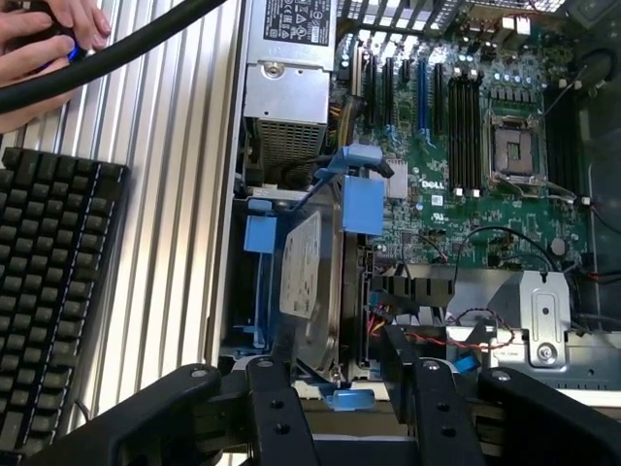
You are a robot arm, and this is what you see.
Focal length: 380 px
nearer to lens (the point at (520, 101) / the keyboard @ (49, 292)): The keyboard @ (49, 292)
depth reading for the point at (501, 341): 34.3 centimetres
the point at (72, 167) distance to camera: 40.0 centimetres
